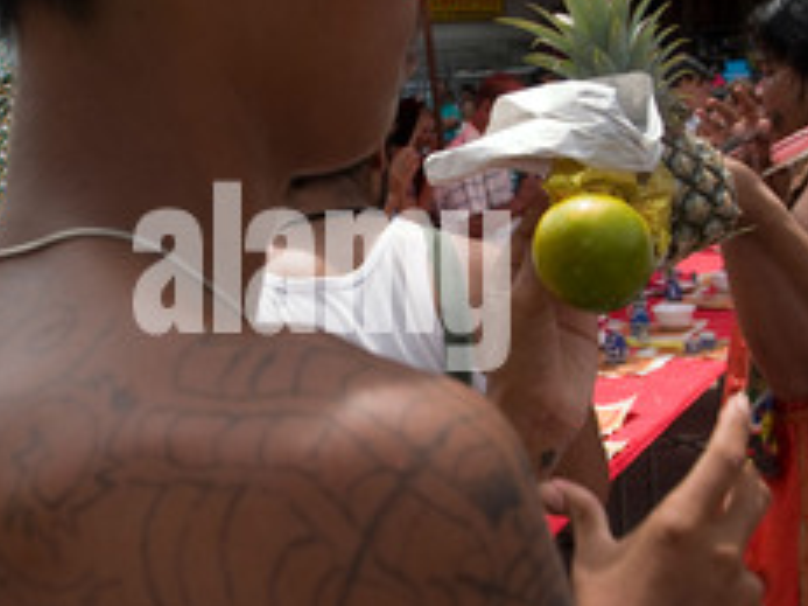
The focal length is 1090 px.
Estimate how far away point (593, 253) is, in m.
1.709
